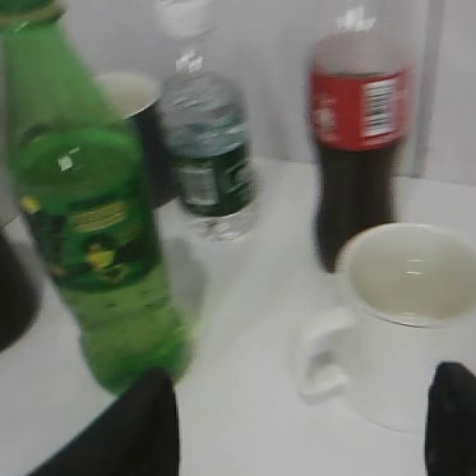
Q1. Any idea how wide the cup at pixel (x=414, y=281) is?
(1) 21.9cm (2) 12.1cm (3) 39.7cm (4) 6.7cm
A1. 4

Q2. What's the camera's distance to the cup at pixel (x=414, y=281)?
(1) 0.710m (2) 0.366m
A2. 2

